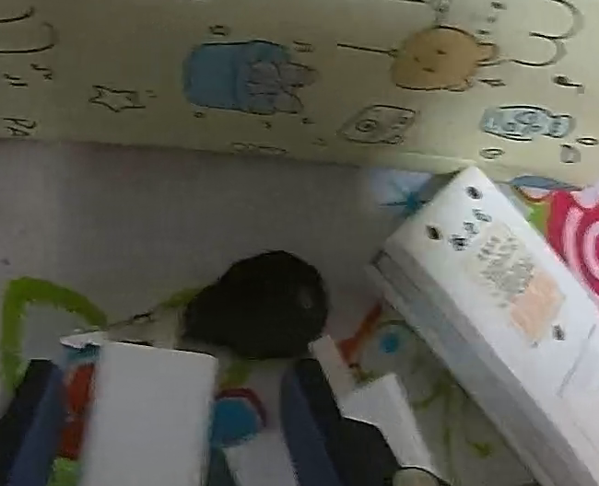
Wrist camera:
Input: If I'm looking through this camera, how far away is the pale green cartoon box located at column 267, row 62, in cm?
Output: Around 11.4 centimeters.
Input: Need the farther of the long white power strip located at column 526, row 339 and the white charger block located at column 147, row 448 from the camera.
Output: The long white power strip is further.
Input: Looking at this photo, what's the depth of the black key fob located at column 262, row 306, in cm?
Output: Somewhere near 15.6 centimeters.
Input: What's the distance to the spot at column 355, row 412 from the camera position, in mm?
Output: It's roughly 128 millimeters from the lens.
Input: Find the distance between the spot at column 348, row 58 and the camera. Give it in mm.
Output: The spot at column 348, row 58 sits about 111 millimeters away.
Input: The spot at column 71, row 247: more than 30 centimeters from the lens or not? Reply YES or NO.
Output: NO
